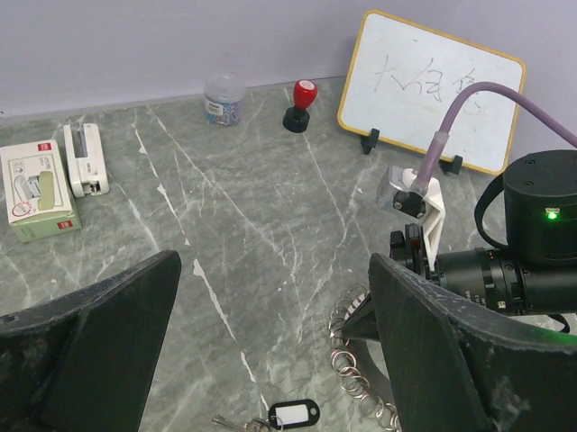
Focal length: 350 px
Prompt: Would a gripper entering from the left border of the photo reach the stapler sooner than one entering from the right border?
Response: yes

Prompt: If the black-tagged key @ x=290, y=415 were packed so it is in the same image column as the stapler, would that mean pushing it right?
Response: no

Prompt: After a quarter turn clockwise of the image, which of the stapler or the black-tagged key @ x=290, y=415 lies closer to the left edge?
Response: the black-tagged key

